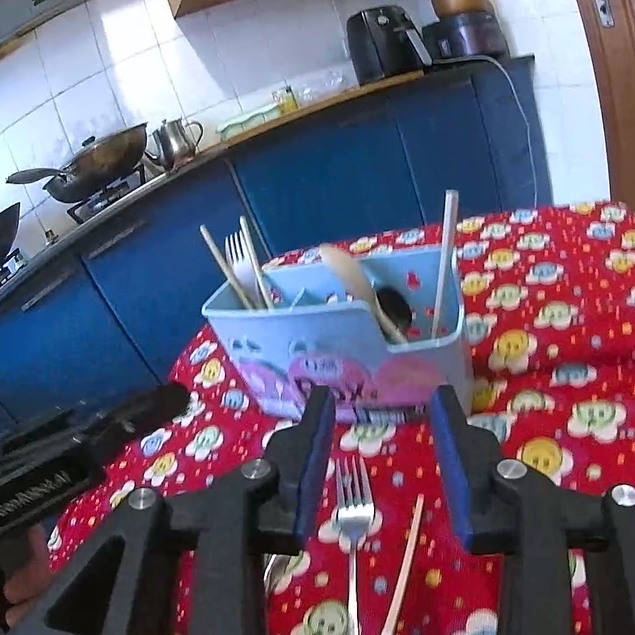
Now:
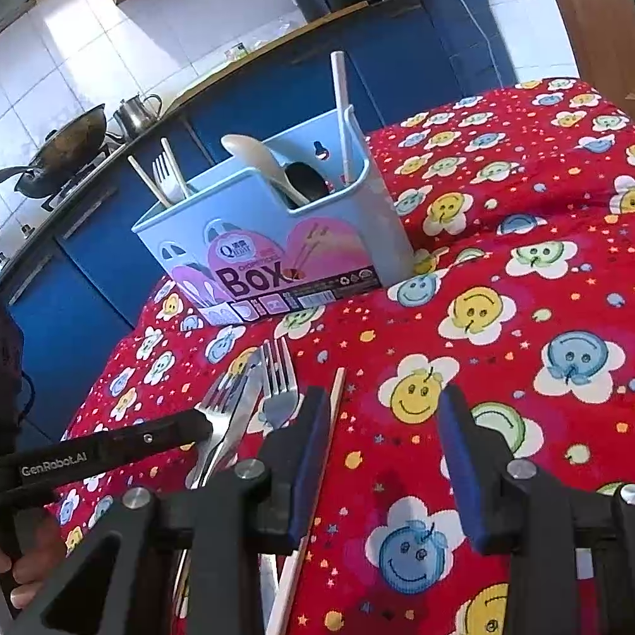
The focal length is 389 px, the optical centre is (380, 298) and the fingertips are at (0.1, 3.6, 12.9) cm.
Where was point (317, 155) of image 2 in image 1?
[409, 284]
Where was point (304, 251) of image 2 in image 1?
[391, 380]
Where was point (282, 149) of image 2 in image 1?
[374, 270]
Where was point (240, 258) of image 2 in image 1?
[324, 373]
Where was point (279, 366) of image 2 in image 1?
[354, 480]
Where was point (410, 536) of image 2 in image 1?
out of view
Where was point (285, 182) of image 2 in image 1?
[378, 308]
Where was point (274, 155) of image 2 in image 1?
[367, 276]
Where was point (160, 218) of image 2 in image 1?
[243, 316]
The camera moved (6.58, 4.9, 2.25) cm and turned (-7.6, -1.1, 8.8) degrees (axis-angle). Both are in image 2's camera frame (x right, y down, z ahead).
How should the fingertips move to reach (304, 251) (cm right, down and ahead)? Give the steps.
Same point in image 1: (391, 380)
Lens distortion: small
Corrected for the turn = (391, 380) rotated by (7.6, 1.1, -8.8) degrees = (406, 324)
Parallax in x = 406 - 304 = 102 px
Pixels from centre = 406 - 380 = 26 px
Depth = (focal length * move right - pixels from centre * move ahead) / parallax = (389 * 6.58 - 26 * 2.25) / 102 = (2559.62 - 58.5) / 102 = 2501.12 / 102 = 24.5 cm
Right of the camera = (x - centre x) * depth / focal length = (304 - 380) * 24.5 / 389 = -4.8 cm
Down from the camera = (y - centre y) * depth / focal length = (251 - 298) * 24.5 / 389 = -3.0 cm
From the fingertips = (right, down, depth) - fingertips = (-4.8, -3.0, 24.5) - (0.1, 3.6, 12.9) = (-4.9, -6.6, 11.6) cm
Would closing now pinch that exact spot? no
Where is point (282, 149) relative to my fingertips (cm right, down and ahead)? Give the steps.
Same point in image 1: (374, 270)
Lens distortion: too large to triangulate
Estimated depth ~ 25.9 cm
Right of the camera ~ -7.1 cm
Down from the camera ~ -10.8 cm
From the fingertips = (right, down, depth) - fingertips = (-7.1, -10.8, 25.9) - (0.1, 3.6, 12.9) = (-7.2, -14.4, 13.0) cm
Would closing now pinch that exact spot? no
